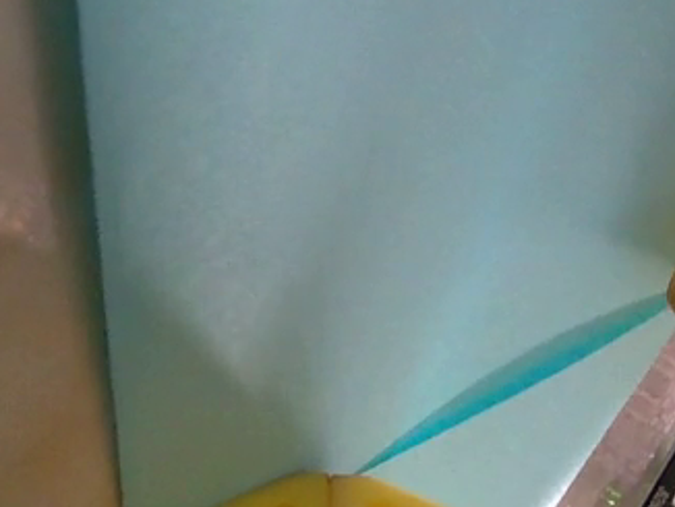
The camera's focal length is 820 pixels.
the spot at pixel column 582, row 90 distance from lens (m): 0.101
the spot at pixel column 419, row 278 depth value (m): 0.092
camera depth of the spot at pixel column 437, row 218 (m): 0.090
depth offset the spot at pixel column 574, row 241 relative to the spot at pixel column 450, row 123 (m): 0.032
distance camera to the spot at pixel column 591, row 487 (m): 0.266
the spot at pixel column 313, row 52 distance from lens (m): 0.067
